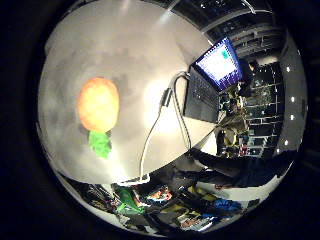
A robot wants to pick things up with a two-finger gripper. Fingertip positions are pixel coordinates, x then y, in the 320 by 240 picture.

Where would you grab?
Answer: [[159, 98], [170, 103]]

